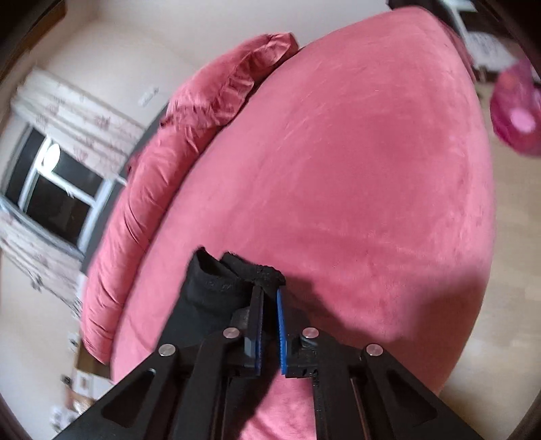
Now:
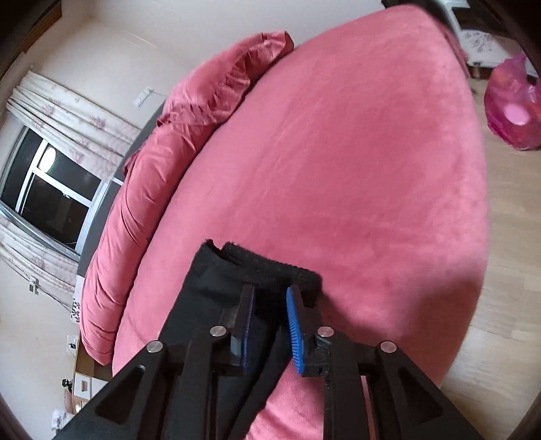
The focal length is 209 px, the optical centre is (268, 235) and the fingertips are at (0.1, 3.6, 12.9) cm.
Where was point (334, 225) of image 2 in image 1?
[333, 238]
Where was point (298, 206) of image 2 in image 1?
[297, 217]
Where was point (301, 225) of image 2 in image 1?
[299, 236]
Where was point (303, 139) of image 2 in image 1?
[304, 146]
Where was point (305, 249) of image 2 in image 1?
[303, 261]
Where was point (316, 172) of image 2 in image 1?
[316, 181]
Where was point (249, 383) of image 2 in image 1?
[246, 390]
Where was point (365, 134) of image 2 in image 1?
[367, 143]
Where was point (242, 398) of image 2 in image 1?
[240, 404]
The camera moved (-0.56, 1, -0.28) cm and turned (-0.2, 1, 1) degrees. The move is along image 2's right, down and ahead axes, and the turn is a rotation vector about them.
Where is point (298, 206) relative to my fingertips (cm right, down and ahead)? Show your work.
In image 1: (297, 217)
Lens distortion: small
With the camera's turn undone = (297, 217) rotated by (0.2, -1, -1) degrees = (293, 216)
Parallax in y = 216 - 206 = 10 px
Pixels from centre = 216 - 235 = -19 px
Depth = (focal length * move down - pixels from centre * move ahead) / parallax = (209 * 1 - (-19) * (-0.28)) / 10 = (209 - 5.32) / 10 = 203.68 / 10 = 20.4 cm
Right of the camera = (x - centre x) * depth / focal length = (298 - 268) * 20.4 / 209 = 2.9 cm
Down from the camera = (y - centre y) * depth / focal length = (206 - 235) * 20.4 / 209 = -2.8 cm
Offset = (right, down, depth) - fingertips = (2.9, -2.8, 20.4) - (0.1, 3.6, 12.9) = (2.8, -6.4, 7.5) cm
Would the fingertips close on that exact spot? no
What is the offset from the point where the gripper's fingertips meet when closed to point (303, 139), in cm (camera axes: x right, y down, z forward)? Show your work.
In image 1: (304, 146)
Lens distortion: small
With the camera's turn undone = (304, 146) rotated by (0.2, -1, -1) degrees = (299, 145)
Parallax in y = 145 - 139 = 6 px, too small to triangulate
Depth ~ 25.4 cm
Right of the camera ~ 4.6 cm
Down from the camera ~ -12.7 cm
Offset = (right, down, depth) - fingertips = (4.6, -12.7, 25.4) - (0.1, 3.6, 12.9) = (4.5, -16.3, 12.5) cm
Would the fingertips close on that exact spot? no
